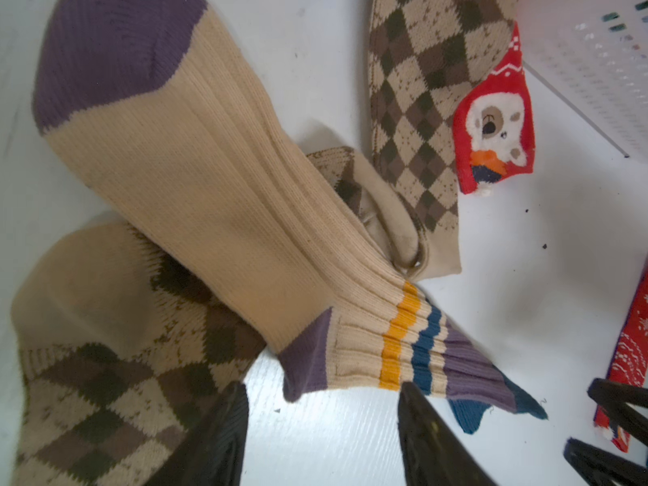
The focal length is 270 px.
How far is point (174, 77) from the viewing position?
0.11 metres

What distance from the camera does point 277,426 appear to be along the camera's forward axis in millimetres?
143

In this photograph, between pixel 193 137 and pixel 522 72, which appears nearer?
pixel 193 137

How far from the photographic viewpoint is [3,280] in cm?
9.6

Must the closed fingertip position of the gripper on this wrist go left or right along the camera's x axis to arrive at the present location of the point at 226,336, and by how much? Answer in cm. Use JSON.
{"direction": "left", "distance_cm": 4.4}

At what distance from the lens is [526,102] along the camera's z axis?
19.8 centimetres

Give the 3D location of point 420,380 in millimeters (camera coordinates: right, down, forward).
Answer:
(62, 83, 177)

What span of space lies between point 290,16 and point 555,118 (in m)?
0.25

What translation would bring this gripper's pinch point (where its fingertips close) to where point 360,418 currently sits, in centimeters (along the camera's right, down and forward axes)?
(2.3, 5.1, 7.0)

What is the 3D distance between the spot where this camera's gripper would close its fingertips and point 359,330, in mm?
65

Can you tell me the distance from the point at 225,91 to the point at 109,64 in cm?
4.0

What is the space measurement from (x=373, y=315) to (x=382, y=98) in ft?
0.38

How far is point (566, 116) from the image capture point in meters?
0.25

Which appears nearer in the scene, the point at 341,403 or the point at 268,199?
the point at 268,199

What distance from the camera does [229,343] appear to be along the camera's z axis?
12.6cm

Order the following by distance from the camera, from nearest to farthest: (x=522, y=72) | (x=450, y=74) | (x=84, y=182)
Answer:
(x=84, y=182), (x=450, y=74), (x=522, y=72)

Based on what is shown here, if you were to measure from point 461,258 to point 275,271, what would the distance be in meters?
0.14

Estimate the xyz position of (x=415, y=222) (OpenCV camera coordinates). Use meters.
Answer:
(0.057, -0.012, 0.168)

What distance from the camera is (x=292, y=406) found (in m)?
0.15

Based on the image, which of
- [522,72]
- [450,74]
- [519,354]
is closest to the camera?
[450,74]

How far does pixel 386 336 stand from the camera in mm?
166

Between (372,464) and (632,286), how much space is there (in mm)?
393

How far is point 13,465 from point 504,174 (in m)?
0.29

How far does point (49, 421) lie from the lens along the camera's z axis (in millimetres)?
100

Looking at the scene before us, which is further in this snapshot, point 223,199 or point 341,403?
point 341,403

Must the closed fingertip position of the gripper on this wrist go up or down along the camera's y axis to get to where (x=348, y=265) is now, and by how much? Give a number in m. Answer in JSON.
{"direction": "up", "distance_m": 0.039}

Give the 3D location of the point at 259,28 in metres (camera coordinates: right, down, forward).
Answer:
(-0.030, -0.095, 0.128)
